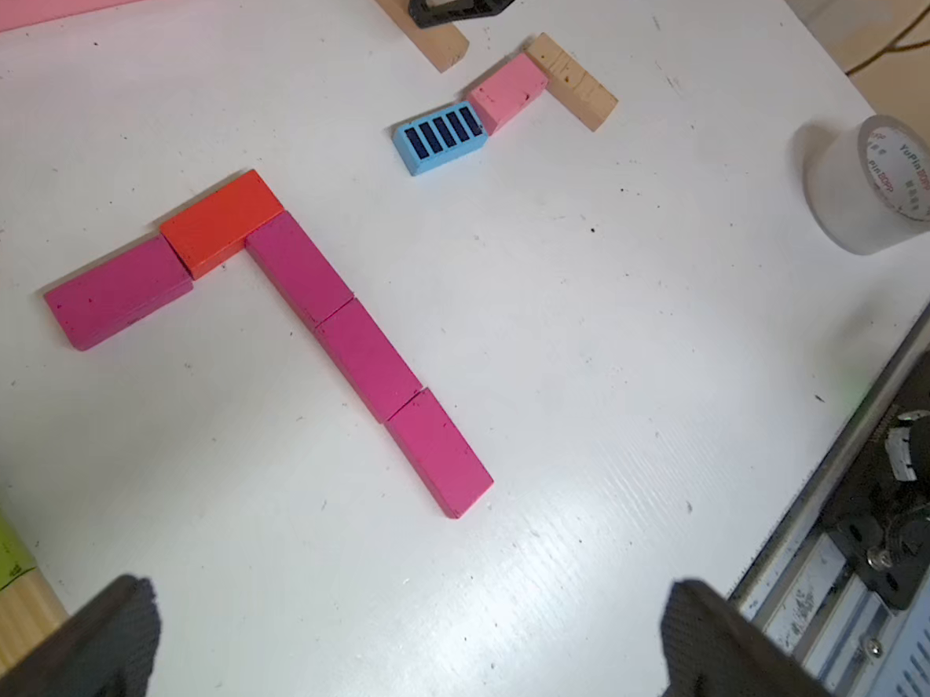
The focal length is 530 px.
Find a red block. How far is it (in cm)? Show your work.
Pixel: (221, 221)
Edge pixels: (176, 253), (270, 189)
Apparent size = sqrt((270 - 176)^2 + (253 - 189)^2) = 114 px
Physical size: about 5.8 cm
Depth = focal length * physical size / apparent size = 530 * 5.8 / 114 = 27.0 cm
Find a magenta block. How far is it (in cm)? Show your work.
Pixel: (118, 290)
Edge pixels: (102, 262), (137, 321)
Apparent size = sqrt((137 - 102)^2 + (321 - 262)^2) = 69 px
Physical size: about 3.2 cm
Depth = focal length * physical size / apparent size = 530 * 3.2 / 69 = 24.6 cm
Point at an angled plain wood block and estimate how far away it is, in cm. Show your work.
Pixel: (572, 82)
Edge pixels: (525, 41), (607, 118)
Apparent size = sqrt((607 - 525)^2 + (118 - 41)^2) = 112 px
Physical size: about 7.8 cm
Depth = focal length * physical size / apparent size = 530 * 7.8 / 112 = 36.9 cm
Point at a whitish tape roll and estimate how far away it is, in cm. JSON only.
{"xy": [876, 188], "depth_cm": 38.5}
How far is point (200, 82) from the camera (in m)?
0.31
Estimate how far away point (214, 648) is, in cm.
23.5
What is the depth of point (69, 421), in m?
0.24
